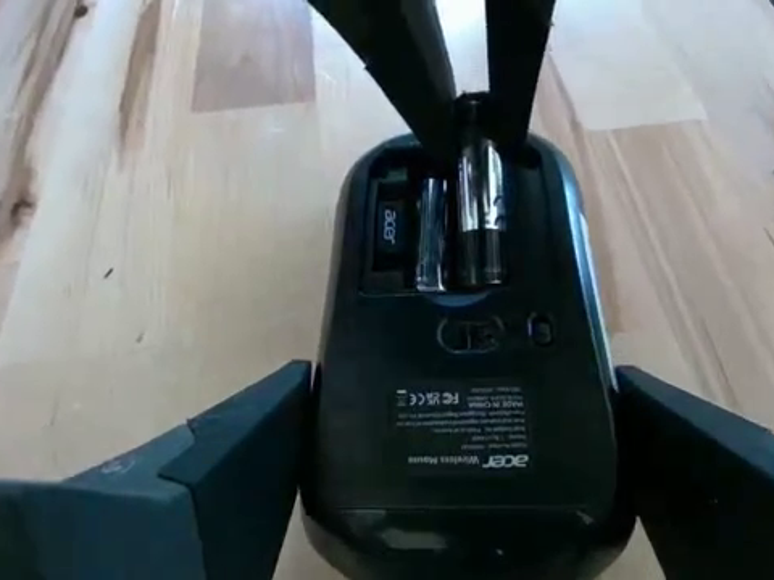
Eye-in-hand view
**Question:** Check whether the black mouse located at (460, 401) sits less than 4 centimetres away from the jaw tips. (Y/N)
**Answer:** Y.

